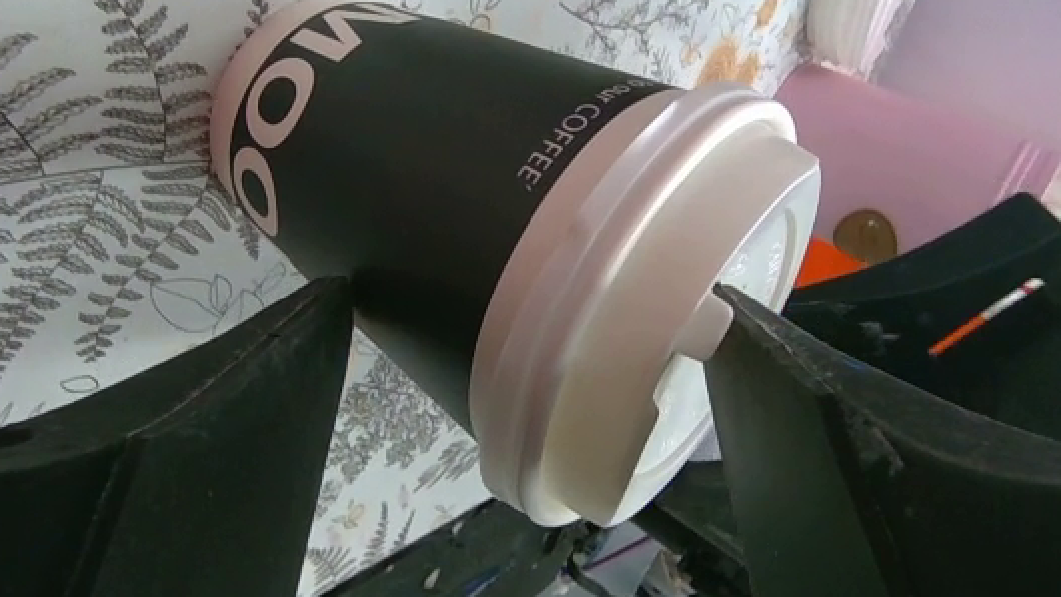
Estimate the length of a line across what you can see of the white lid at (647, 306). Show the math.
Real size ≈ 8.2 cm
Edges: (510, 502), (786, 110)
Size in pixels = √((786 − 510)² + (502 − 110)²) = 479 px
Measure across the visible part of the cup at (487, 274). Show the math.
Real size ≈ 7.1 cm
Edges: (455, 417), (539, 47)
Size in pixels = √((539 − 455)² + (417 − 47)²) = 379 px
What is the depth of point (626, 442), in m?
0.118
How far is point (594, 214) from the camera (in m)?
0.115
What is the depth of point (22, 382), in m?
0.169
